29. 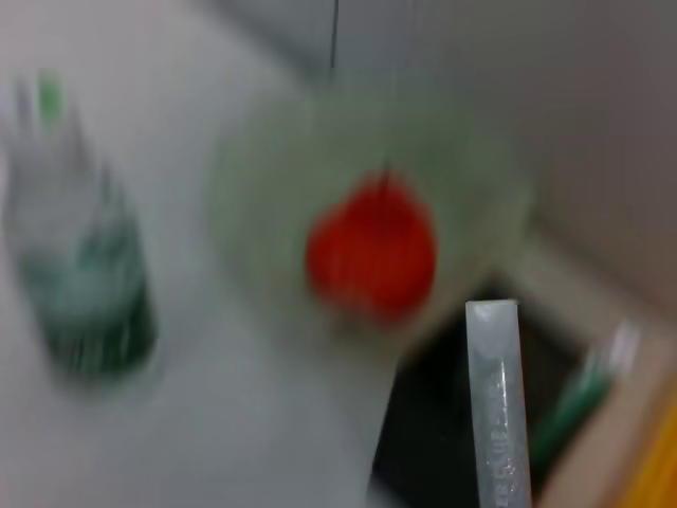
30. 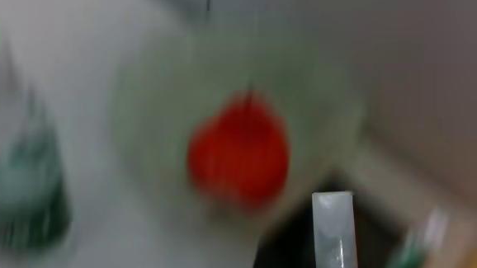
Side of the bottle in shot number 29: left.
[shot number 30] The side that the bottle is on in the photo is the left.
